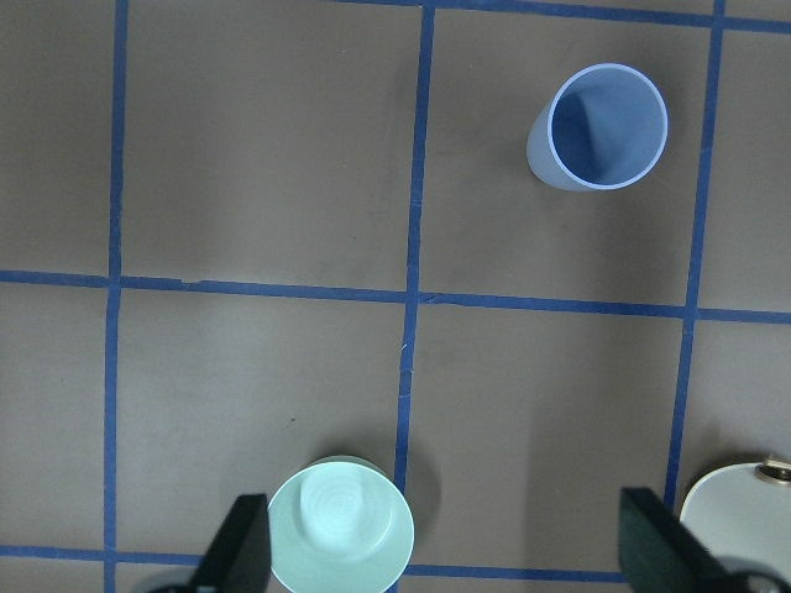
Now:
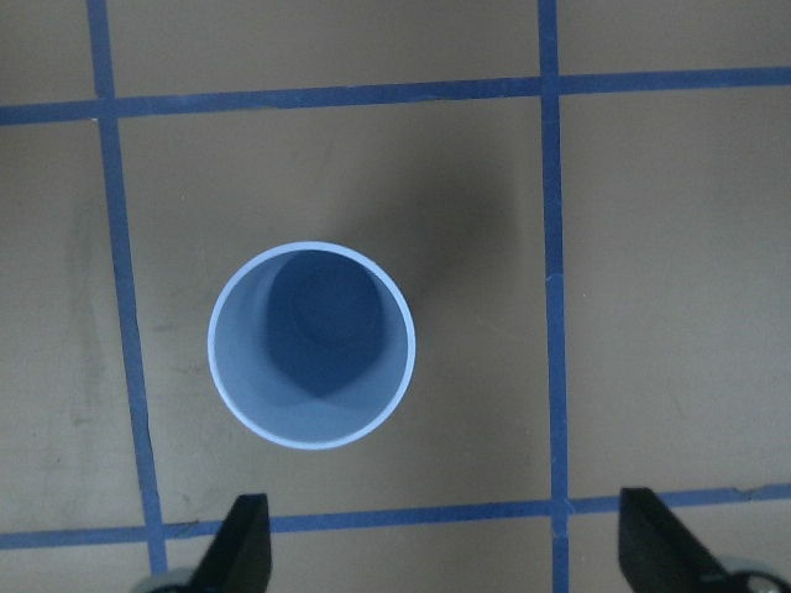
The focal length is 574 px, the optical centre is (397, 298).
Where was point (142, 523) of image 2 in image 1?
[404, 289]
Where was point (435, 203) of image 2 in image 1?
hidden
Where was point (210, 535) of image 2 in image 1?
[449, 303]
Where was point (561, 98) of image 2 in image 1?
[724, 31]
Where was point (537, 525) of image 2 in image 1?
[672, 324]
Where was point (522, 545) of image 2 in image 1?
[661, 337]
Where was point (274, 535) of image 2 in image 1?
[495, 309]
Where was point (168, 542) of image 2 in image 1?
[420, 305]
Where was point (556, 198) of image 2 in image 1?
[713, 96]
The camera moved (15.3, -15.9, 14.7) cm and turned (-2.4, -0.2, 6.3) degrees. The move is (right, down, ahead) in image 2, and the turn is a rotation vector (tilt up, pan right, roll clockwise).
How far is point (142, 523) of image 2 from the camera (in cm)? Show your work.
Match in image 1: (404, 289)
Lens distortion: small
Corrected for the turn = (404, 289) rotated by (2.4, 0.2, -6.3) degrees = (404, 264)
Shift in x = 404 − 142 = 262 px
Pixels from centre = 404 − 397 = 7 px
Depth = (focal length × move right − pixels from centre × move ahead) ÷ shift = (574 × 15.3 − 7 × 14.7) ÷ 262 = (8782.2 − 102.9) ÷ 262 = 8679.3 ÷ 262 = 33.1 cm
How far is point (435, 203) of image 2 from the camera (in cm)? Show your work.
Match in image 1: hidden, so can't triangulate
Depth ≈ 31.2 cm
